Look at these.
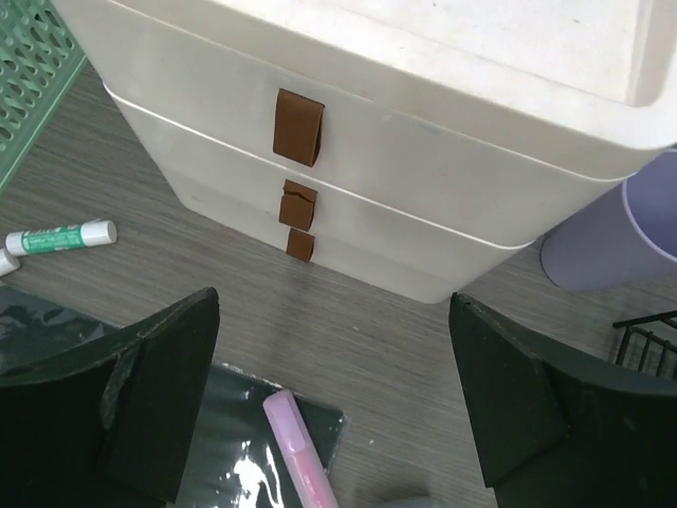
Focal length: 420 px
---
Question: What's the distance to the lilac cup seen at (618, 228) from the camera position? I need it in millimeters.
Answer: 280 mm

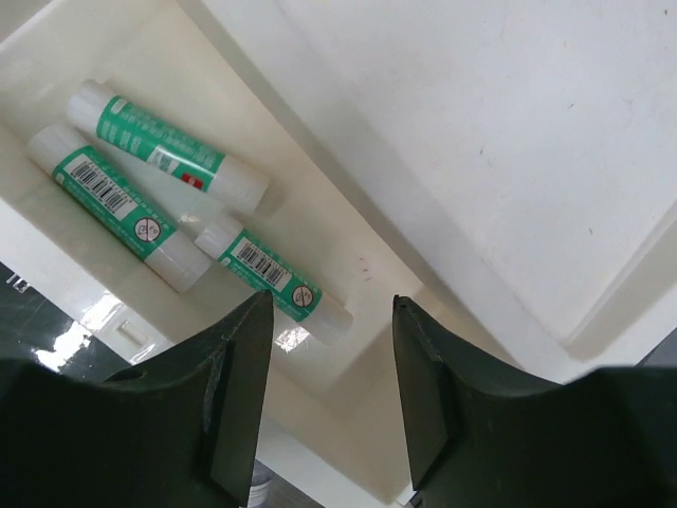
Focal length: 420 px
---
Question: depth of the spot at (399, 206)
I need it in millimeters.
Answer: 125 mm

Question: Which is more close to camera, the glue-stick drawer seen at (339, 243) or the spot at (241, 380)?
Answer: the spot at (241, 380)

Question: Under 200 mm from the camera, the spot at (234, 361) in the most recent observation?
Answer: yes

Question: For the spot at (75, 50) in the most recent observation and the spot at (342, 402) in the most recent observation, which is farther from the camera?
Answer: the spot at (342, 402) in the most recent observation

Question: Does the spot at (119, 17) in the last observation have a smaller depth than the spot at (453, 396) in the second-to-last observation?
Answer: yes

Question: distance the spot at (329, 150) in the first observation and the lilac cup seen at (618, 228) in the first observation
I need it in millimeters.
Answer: 213 mm

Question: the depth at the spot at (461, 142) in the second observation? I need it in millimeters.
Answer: 138 mm

